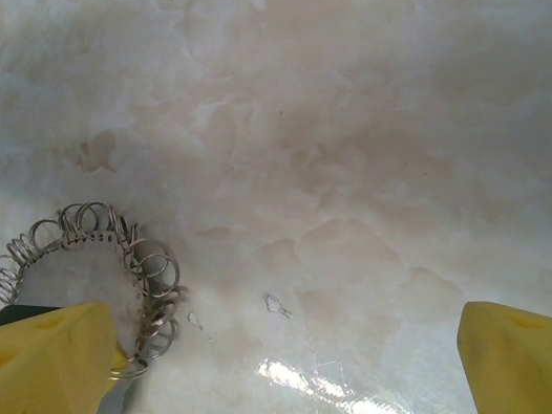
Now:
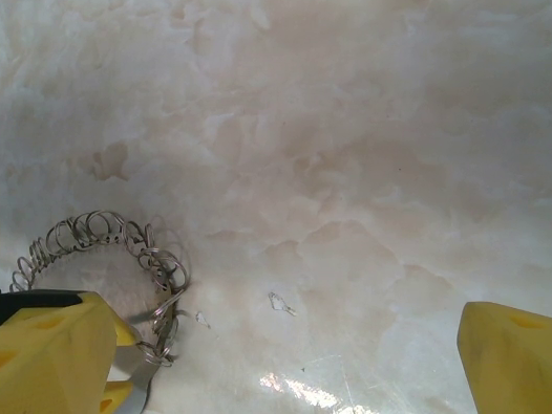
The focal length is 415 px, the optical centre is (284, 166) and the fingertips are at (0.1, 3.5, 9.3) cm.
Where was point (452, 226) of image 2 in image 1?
[463, 226]
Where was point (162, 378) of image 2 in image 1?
[152, 380]
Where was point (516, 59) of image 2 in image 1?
[538, 42]
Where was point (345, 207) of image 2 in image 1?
[346, 203]
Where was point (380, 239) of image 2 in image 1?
[384, 239]
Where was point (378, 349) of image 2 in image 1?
[381, 357]
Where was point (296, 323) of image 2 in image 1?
[293, 326]
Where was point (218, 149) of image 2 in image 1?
[211, 139]
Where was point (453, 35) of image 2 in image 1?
[467, 15]
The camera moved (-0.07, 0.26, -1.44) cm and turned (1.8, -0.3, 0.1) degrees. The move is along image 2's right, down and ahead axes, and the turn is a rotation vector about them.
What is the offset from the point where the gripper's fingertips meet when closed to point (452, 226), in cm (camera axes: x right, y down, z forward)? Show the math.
Match in image 1: (463, 226)
Lens distortion: small
With the camera's turn undone = (463, 226) rotated by (-1.8, 0.3, -0.1) degrees = (467, 239)
Parallax in x = 467 - 452 = 15 px
Pixels from centre = 467 - 284 = 183 px
Depth = (focal length × move right - pixels from centre × move ahead) / parallax = (415 × (-0.07) - 183 × (-1.44)) / 15 = (-29.05 - (-263.52)) / 15 = 234.47 / 15 = 15.6 cm
Right of the camera = (x - centre x) × depth / focal length = (452 - 284) × 15.6 / 415 = 6.3 cm
Down from the camera = (y - centre y) × depth / focal length = (226 - 166) × 15.6 / 415 = 2.3 cm
Offset = (right, down, depth) - fingertips = (6.3, 2.3, 15.6) - (0.1, 3.5, 9.3) = (6.2, -1.2, 6.3) cm
Would the fingertips close on that exact spot? no
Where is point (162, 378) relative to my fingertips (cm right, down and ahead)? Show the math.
Match in image 1: (152, 380)
Lens distortion: small
With the camera's turn undone = (152, 380) rotated by (-1.8, 0.3, -0.1) degrees = (153, 397)
Parallax in y = 397 - 378 = 19 px
Pixels from centre = 397 - 166 = 231 px
Depth = (focal length × move down - pixels from centre × move ahead) / parallax = (415 × 0.26 - 231 × (-1.44)) / 19 = (107.9 - (-332.64)) / 19 = 440.54 / 19 = 23.2 cm
Right of the camera ≈ -6.9 cm
Down from the camera ≈ 12.0 cm
Offset = (right, down, depth) - fingertips = (-6.9, 12.0, 23.2) - (0.1, 3.5, 9.3) = (-7.0, 8.5, 13.9) cm
Would the fingertips close on that exact spot? no
